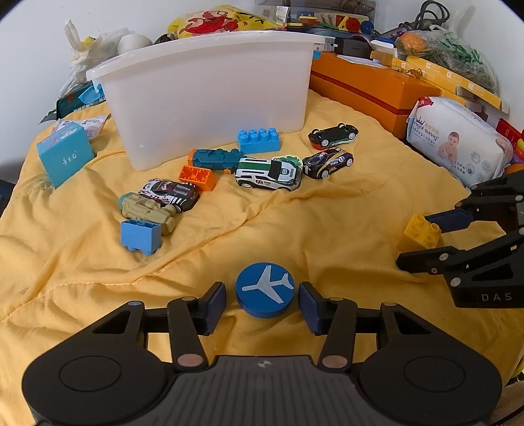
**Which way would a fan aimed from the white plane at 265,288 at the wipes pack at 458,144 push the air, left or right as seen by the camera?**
right

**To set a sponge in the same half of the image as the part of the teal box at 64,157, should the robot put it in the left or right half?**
left

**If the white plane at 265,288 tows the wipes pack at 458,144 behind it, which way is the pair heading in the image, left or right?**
left

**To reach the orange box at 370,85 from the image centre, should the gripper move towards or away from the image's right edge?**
towards

